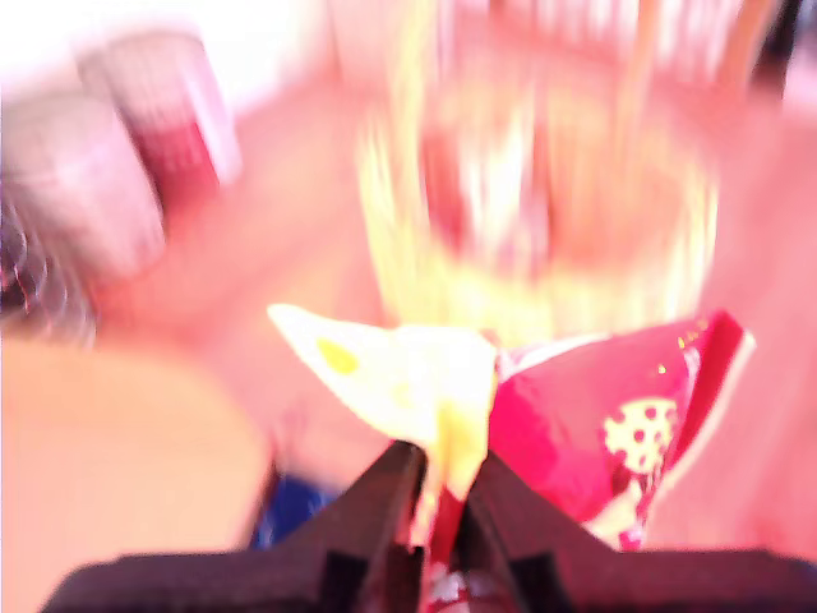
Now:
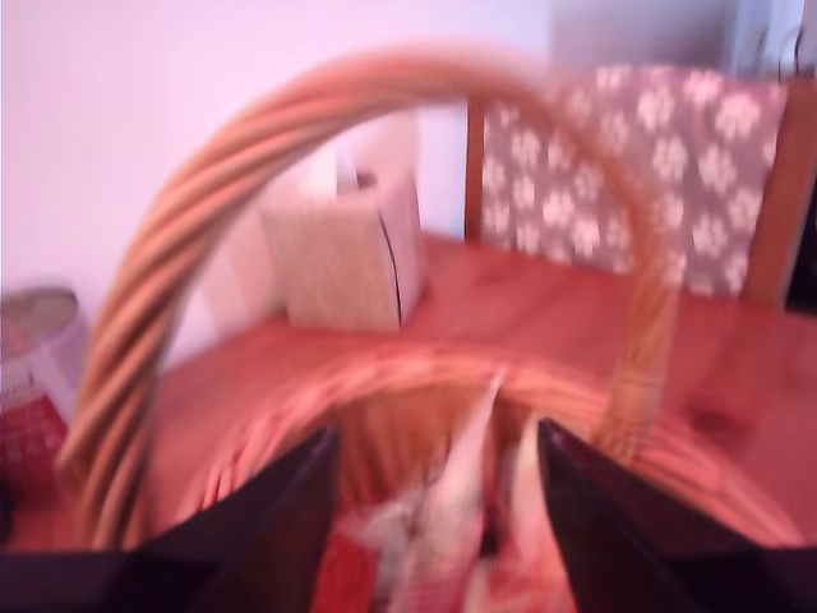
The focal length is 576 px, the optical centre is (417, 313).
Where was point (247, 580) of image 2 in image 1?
on the gripper
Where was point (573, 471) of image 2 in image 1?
on the gripper
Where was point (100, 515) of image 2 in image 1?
moved
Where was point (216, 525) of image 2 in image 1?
on the gripper
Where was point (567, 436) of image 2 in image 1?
on the gripper
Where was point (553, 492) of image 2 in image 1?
on the gripper
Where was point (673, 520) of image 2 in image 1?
on the gripper
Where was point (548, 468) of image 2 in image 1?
on the gripper
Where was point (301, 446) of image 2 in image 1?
on the gripper
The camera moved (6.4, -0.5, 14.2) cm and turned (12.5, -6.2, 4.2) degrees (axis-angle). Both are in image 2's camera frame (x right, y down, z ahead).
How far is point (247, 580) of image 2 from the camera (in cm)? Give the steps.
Match in image 1: it moves with the camera, so can't triangulate
Depth by eye ≈ 8.3 cm
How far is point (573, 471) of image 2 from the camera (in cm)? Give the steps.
Match in image 1: it moves with the camera, so can't triangulate
Depth by eye ≈ 10.5 cm
